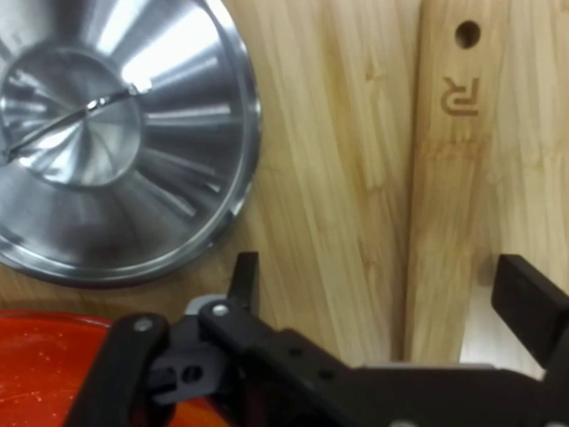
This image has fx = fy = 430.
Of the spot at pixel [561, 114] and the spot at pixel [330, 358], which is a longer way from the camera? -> The spot at pixel [561, 114].
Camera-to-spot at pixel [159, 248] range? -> 158mm or so.
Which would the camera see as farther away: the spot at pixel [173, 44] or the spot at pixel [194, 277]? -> The spot at pixel [194, 277] is farther.
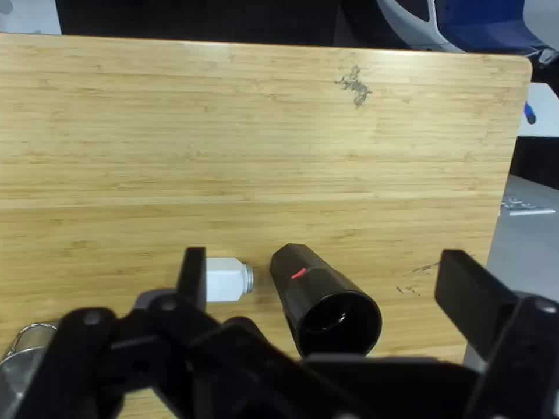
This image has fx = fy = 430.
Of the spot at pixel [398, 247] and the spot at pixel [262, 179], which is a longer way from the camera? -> The spot at pixel [398, 247].
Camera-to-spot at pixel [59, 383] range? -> 82mm or so.
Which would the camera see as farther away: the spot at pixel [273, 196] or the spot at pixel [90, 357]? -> The spot at pixel [273, 196] is farther.
